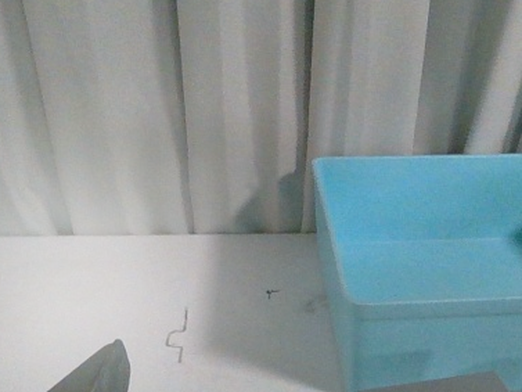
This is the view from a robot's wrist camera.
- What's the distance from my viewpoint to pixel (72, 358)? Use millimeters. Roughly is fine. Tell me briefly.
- About 462mm from the camera.
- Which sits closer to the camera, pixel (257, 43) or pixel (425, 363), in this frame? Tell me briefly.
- That would be pixel (425, 363).
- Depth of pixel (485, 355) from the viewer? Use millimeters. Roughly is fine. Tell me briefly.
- Looks like 379mm.
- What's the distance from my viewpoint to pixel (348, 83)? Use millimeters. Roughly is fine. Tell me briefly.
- Depth: 520mm.
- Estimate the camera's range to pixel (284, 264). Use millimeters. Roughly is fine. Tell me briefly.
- The depth is 569mm.
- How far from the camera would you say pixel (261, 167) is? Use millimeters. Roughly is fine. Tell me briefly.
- Maybe 581mm.
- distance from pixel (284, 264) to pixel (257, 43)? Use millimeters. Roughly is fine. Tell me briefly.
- That's roughly 219mm.
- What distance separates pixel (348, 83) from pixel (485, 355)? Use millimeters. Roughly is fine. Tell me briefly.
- About 270mm.
